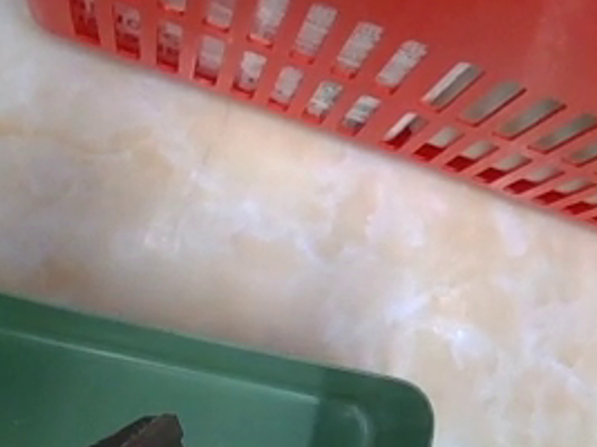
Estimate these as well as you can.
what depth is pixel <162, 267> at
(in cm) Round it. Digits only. 34
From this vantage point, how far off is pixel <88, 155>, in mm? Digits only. 347
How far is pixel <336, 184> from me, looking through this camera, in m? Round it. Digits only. 0.37
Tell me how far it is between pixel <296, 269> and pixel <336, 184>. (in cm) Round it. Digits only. 4
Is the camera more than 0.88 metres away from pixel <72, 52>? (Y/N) N
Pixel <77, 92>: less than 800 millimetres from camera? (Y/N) Y
